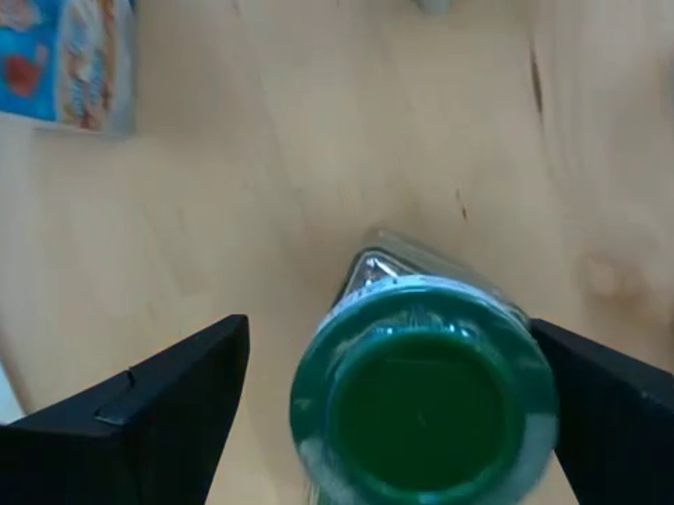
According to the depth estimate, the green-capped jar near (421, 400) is 7cm from the camera.
